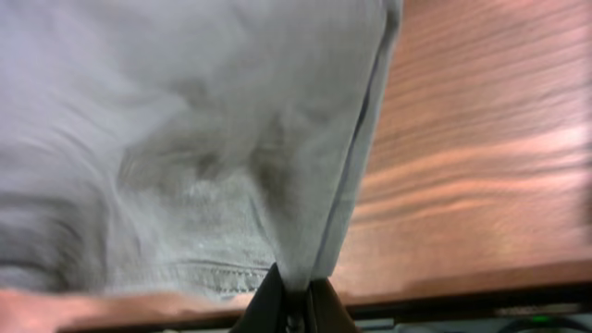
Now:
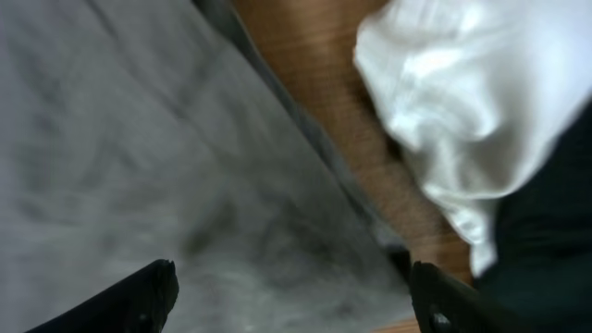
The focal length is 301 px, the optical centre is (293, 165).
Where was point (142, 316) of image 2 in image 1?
on the gripper
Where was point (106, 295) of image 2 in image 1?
on the gripper
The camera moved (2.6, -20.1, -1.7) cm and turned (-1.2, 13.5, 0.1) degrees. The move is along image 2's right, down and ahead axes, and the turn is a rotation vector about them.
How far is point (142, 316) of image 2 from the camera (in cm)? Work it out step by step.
Match in image 1: it moves with the camera, so can't triangulate
Depth ≈ 7.7 cm
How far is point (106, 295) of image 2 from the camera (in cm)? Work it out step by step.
Match in image 1: it moves with the camera, so can't triangulate
Depth ≈ 6.7 cm
